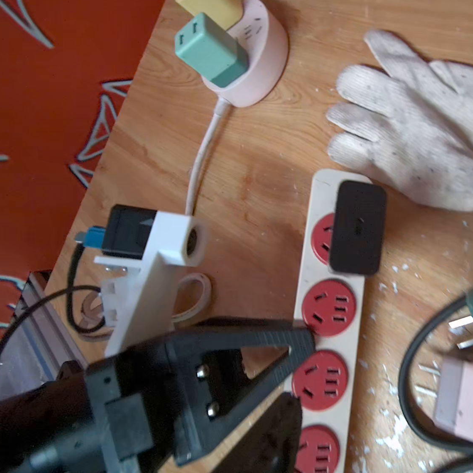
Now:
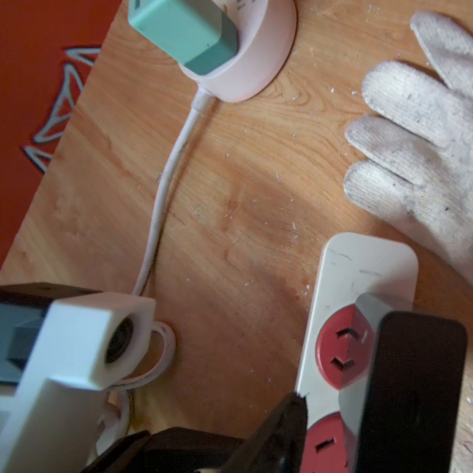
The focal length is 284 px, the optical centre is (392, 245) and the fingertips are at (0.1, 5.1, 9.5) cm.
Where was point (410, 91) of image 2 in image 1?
[369, 83]
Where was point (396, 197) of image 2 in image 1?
[363, 154]
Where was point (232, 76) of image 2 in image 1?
[244, 87]
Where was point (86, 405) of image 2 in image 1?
[172, 279]
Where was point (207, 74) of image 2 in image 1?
[226, 86]
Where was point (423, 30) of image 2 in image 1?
[373, 41]
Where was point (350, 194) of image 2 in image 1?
[332, 156]
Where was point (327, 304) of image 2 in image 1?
[316, 213]
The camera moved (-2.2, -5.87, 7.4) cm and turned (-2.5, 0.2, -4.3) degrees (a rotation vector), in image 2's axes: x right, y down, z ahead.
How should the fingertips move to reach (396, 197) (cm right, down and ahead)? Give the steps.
Match in image 1: (363, 154)
Lens distortion: small, but non-square pixels can throw off triangulation
Estimated depth ≈ 16.0 cm
Right of the camera ≈ 0.2 cm
Down from the camera ≈ -2.5 cm
From the fingertips = (right, down, depth) - fingertips = (0.2, -2.5, 16.0) - (0.1, 5.1, 9.5) = (0.1, -7.6, 6.5) cm
Would closing now pinch that exact spot? no
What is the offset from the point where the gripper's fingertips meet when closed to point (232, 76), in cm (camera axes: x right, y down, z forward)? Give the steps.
Match in image 1: (244, 87)
Lens distortion: small
Corrected for the turn = (244, 87) rotated by (2.5, -0.2, 4.3) degrees = (252, 59)
Shift in x = 252 - 232 = 20 px
Pixels from centre = 252 - 392 = -140 px
Depth = (focal length × move right - pixels from centre × move ahead) / shift = (284 × (-2.2) - (-140) × 7.4) / 20 = (-624.8 - (-1036)) / 20 = 411.2 / 20 = 20.6 cm
Right of the camera ≈ -11.6 cm
Down from the camera ≈ -11.4 cm
From the fingertips = (right, down, depth) - fingertips = (-11.6, -11.4, 20.6) - (0.1, 5.1, 9.5) = (-11.7, -16.5, 11.1) cm
Would closing now pinch that exact spot? no
